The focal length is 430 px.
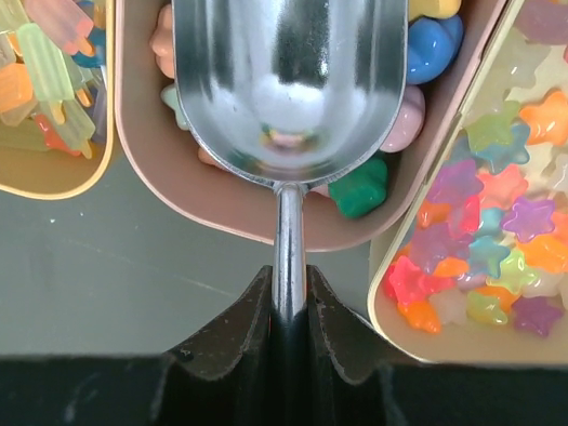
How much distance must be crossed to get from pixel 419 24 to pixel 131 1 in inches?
3.43

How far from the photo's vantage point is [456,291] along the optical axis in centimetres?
19.5

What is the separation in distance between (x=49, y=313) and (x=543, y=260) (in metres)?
0.287

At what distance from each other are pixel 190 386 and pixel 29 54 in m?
0.163

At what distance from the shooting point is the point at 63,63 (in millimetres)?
157

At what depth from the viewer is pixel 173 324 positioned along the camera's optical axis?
26.4 cm

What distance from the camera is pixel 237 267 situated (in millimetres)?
228

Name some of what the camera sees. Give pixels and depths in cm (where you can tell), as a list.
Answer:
- metal scoop (289, 50): 10.9 cm
- yellow tray (464, 355)
- pink tray (172, 180): 15.7 cm

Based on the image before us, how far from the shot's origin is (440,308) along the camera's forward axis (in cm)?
19.4

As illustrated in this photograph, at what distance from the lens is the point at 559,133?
15.3 cm

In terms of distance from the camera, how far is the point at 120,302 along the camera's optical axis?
0.260 meters

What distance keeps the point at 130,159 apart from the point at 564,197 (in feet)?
0.543

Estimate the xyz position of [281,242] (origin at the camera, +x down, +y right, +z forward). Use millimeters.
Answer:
(8, 0, 114)

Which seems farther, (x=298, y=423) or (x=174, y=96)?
(x=174, y=96)

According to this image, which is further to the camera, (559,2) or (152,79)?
(152,79)

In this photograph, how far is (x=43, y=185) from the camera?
166mm

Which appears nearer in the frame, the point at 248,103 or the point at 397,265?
the point at 248,103

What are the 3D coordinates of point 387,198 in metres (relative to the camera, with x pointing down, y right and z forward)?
(-0.006, 0.039, 0.159)
